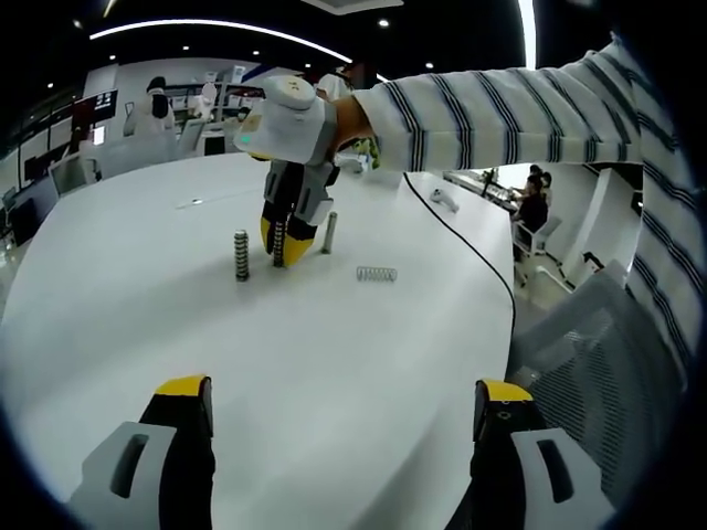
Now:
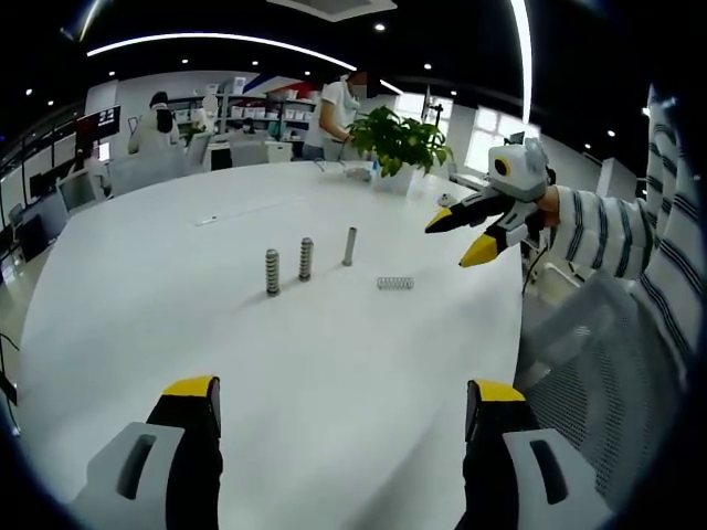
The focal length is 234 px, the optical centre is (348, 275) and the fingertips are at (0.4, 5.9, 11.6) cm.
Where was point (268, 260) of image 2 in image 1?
[237, 241]
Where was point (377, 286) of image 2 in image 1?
[356, 276]
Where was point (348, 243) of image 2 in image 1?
[328, 229]
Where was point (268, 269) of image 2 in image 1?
[238, 252]
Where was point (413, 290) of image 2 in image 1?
[396, 282]
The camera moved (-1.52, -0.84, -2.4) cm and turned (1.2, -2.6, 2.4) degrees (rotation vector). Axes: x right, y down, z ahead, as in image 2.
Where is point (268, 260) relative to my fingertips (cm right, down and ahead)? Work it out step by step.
Same point in image 1: (237, 241)
Lens distortion: too large to triangulate
Depth: about 24.2 cm
Right of the camera: about -8.6 cm
Down from the camera: about -1.6 cm
Offset = (right, down, depth) - fingertips = (-8.6, -1.6, 24.2) - (0.4, 5.9, 11.6) = (-9.0, -7.5, 12.6) cm
Is that point where the fingertips would close? no
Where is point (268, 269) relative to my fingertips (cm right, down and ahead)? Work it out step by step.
Same point in image 1: (238, 252)
Lens distortion: too large to triangulate
Depth: about 24.9 cm
Right of the camera: about -8.8 cm
Down from the camera: about -0.6 cm
Offset = (right, down, depth) - fingertips = (-8.8, -0.6, 24.9) - (0.4, 5.9, 11.6) = (-9.2, -6.5, 13.3) cm
Is that point where the fingertips would close? no
